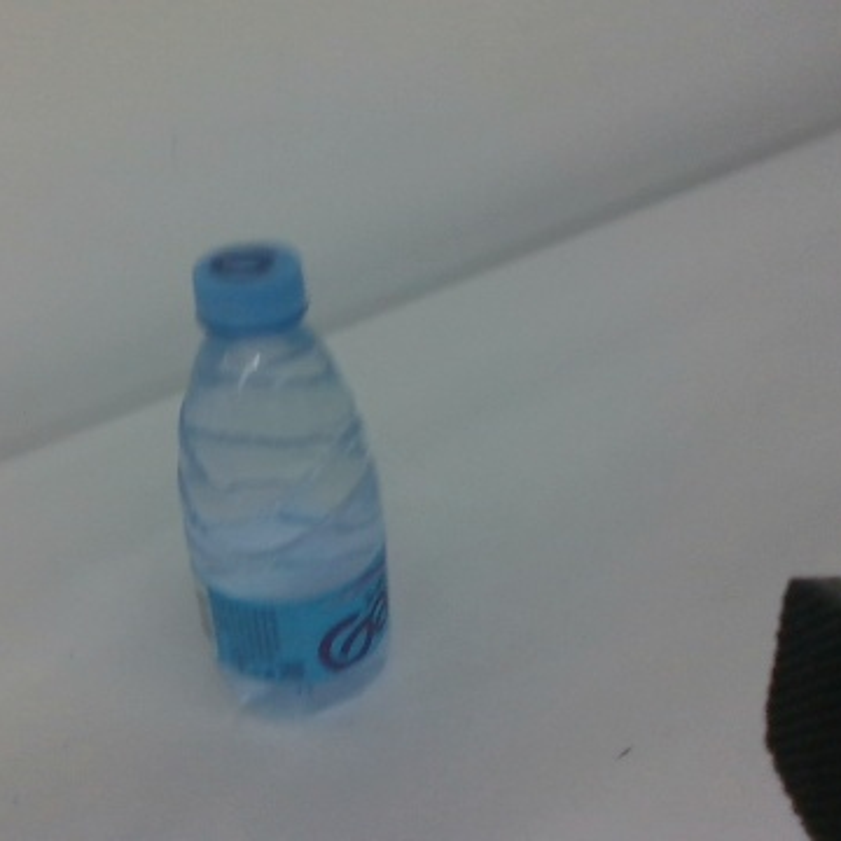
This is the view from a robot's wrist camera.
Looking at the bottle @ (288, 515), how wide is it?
2.5 in
